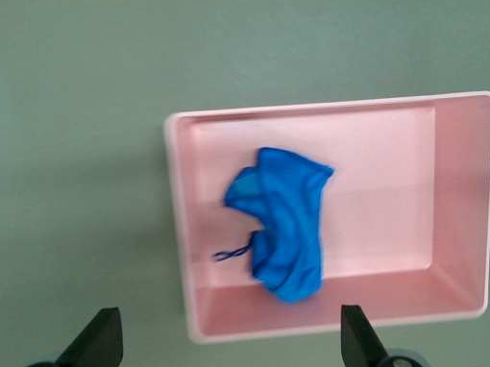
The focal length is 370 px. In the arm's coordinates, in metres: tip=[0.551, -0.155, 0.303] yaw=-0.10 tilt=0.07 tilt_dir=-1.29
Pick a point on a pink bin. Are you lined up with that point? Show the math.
Pink bin: pixel (330, 314)
Going straight down, the gripper lands at: (238, 183)
Offset right in the picture ≈ 0.103 m
Offset up in the picture ≈ -0.143 m
Picture right, in the arm's axes = (cos(yaw), sin(yaw)) = (cos(-0.10), sin(-0.10)) = (0.995, -0.100)
Picture up, in the arm's axes = (-sin(yaw), cos(yaw)) = (0.100, 0.995)
Move = offset right × picture right + offset up × picture up = 0.103 × (0.995, -0.100) + (-0.143) × (0.100, 0.995) = (0.088, -0.153) m
Goal = tip + move = (0.551, -0.155) + (0.088, -0.153) = (0.639, -0.308) m
Distance to move = √(0.088² + (-0.153)²) = 0.177 m
Lined up (within 0.02 m)? 0.177 ≥ 0.02, so no
